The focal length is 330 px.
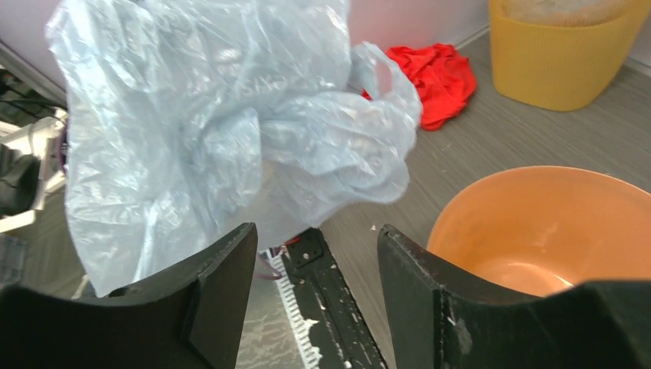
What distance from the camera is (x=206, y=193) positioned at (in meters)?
0.188

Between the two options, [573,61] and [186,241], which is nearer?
[186,241]

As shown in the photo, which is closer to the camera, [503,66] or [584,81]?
[584,81]

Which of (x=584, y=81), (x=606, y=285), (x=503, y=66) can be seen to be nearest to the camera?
(x=606, y=285)

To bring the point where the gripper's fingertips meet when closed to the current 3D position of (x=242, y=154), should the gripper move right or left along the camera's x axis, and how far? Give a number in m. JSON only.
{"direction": "left", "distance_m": 0.039}

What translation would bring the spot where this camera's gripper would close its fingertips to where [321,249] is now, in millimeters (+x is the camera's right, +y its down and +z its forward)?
(3, 108, 543)

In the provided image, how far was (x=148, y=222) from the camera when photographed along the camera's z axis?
179 mm

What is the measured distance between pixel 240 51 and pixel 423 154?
2.017 ft

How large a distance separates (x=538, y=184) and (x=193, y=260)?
0.406 meters

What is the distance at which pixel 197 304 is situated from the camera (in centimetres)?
7.7

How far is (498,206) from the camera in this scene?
42.2cm

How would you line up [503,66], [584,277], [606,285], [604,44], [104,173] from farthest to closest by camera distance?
[503,66]
[604,44]
[584,277]
[104,173]
[606,285]

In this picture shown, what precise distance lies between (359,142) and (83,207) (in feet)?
0.506

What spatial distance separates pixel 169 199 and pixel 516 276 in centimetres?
53.9

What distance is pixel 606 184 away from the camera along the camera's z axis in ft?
1.098

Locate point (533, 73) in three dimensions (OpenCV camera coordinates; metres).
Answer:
(0.400, -0.217, 0.618)

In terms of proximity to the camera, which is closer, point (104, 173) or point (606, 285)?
point (606, 285)

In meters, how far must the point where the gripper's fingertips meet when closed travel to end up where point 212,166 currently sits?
0.075

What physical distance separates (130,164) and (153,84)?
44mm

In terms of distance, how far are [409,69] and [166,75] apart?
729 millimetres

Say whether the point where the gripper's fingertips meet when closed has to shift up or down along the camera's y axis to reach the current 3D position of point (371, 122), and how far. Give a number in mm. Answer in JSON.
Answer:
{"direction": "up", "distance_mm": 53}

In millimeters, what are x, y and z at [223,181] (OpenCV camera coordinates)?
(-56, -4, 187)

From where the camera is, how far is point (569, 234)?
1.407 feet

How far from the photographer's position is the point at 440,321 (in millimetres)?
69

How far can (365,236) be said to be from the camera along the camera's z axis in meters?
0.676

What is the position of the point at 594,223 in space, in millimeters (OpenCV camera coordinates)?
(318, 40, 383)

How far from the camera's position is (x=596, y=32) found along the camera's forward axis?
1.667ft
